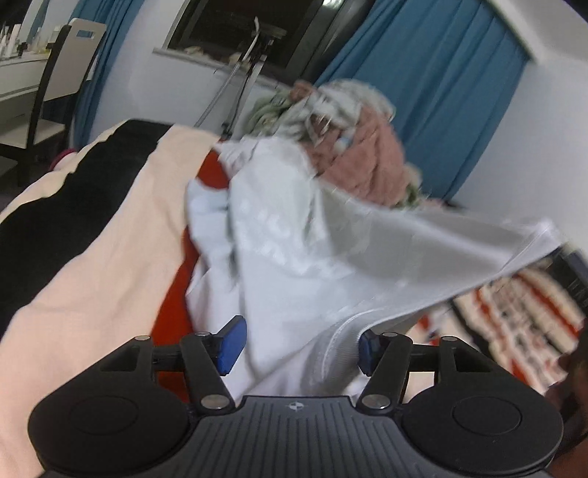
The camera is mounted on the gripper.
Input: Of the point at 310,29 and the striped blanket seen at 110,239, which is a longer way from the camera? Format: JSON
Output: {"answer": "point at 310,29"}
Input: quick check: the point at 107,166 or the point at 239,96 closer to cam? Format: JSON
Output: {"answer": "point at 107,166"}
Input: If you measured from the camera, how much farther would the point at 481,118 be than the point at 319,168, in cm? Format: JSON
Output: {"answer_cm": 37}
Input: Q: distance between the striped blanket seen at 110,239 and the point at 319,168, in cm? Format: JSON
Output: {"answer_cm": 107}
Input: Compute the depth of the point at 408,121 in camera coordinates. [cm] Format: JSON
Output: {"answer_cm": 159}
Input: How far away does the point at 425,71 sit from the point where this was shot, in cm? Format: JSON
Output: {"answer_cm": 135}
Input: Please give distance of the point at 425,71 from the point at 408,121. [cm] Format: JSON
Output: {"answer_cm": 40}
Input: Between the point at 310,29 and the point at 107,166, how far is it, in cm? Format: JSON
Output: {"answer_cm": 169}
